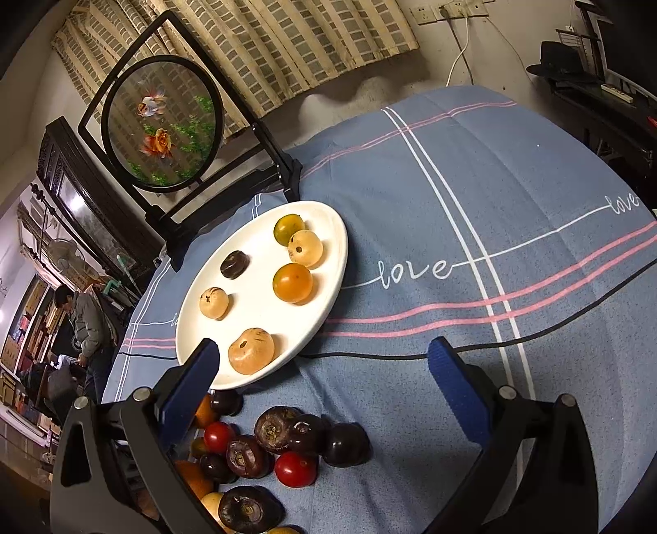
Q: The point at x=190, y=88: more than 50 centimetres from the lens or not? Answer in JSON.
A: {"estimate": false}
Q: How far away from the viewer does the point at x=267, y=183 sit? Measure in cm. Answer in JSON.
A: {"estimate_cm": 45.2}
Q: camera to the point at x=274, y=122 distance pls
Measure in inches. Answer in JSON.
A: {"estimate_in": 36.7}
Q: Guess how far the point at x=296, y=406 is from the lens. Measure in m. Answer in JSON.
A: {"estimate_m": 0.183}
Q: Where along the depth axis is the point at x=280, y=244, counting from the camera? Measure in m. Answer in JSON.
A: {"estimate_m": 0.300}
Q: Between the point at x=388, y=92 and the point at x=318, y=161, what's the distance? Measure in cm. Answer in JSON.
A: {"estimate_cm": 66.2}
